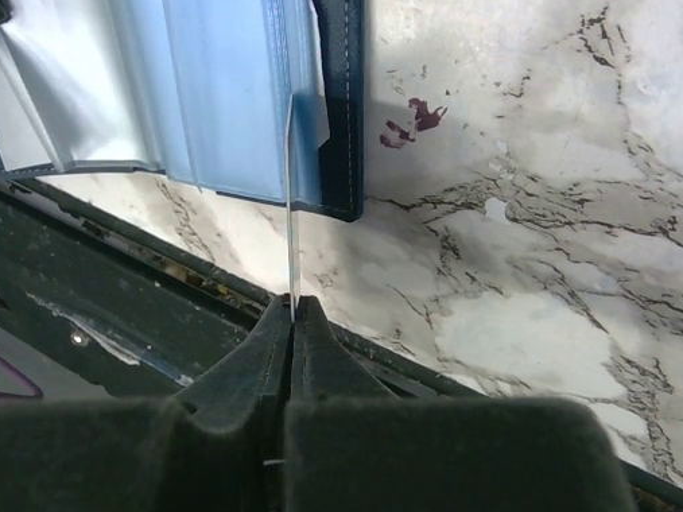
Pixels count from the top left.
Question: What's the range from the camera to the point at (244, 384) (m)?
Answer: About 0.085 m.

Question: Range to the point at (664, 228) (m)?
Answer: About 0.134 m.

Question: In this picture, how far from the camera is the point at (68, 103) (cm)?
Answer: About 18.4 cm.

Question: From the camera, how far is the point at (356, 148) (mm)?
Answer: About 157 mm.

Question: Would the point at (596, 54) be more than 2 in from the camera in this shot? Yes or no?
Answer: Yes.

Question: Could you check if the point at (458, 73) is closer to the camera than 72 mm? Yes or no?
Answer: No.

